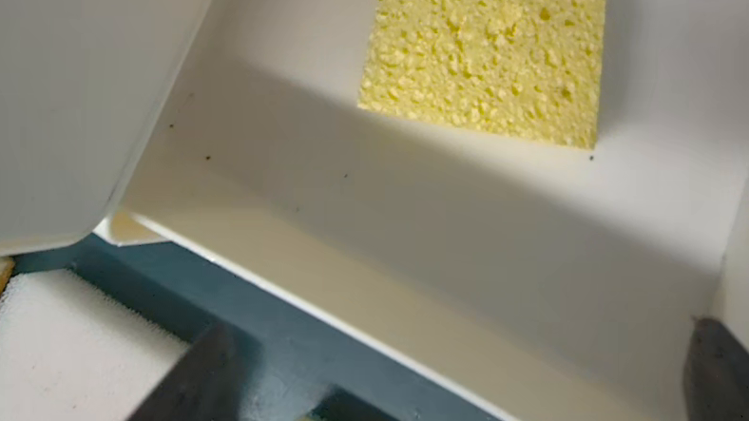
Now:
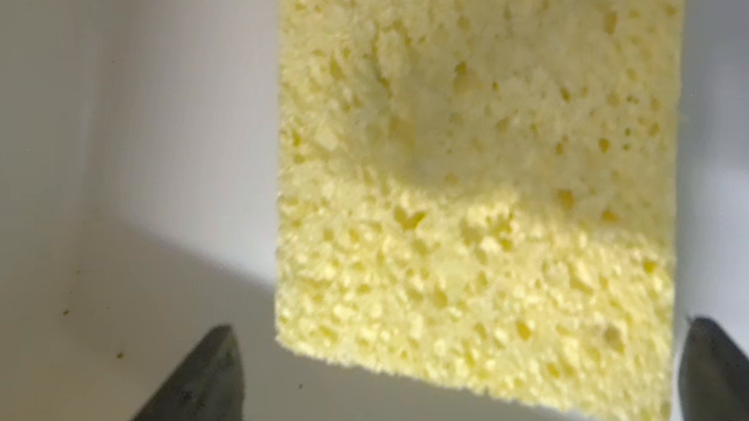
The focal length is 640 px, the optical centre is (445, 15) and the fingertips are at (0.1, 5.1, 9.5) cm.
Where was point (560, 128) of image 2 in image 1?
out of view
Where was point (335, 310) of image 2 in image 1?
[399, 80]
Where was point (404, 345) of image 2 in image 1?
[441, 102]
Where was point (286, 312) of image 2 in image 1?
[367, 83]
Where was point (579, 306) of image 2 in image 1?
[548, 75]
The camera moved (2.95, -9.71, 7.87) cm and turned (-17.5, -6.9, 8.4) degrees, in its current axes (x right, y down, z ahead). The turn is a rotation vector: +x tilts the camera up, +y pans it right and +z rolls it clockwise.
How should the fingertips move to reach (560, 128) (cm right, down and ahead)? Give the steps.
In image 1: out of view, so can't triangulate
Depth ~ 10.7 cm
Right of the camera = (x - centre x) * depth / focal length = (560 - 445) * 10.7 / 640 = 1.9 cm
Down from the camera = (y - centre y) * depth / focal length = (128 - 15) * 10.7 / 640 = 1.9 cm
From the fingertips = (right, down, depth) - fingertips = (1.9, 1.9, 10.7) - (0.1, 5.1, 9.5) = (1.8, -3.2, 1.2) cm
If I closed now, would that point be between the fingertips? no
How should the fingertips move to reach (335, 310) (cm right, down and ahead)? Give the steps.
In image 1: (399, 80)
Lens distortion: small
Without the rotation = (399, 80) rotated by (17.5, 6.9, -8.4) degrees = (472, -117)
Disparity in y = -117 - 310 = -427 px
Pixels from centre = -117 - 15 = -132 px
Depth = (focal length * move down - pixels from centre * move ahead) / disparity = (640 * (-9.71) - (-132) * 7.87) / (-427) = (-6214.4 - (-1038.84)) / (-427) = -5175.56 / (-427) = 12.1 cm
Right of the camera ~ -2.1 cm
Down from the camera ~ 5.2 cm
From the fingertips = (right, down, depth) - fingertips = (-2.1, 5.2, 12.1) - (0.1, 5.1, 9.5) = (-2.2, 0.1, 2.6) cm
If I closed now, would that point be between the fingertips? no
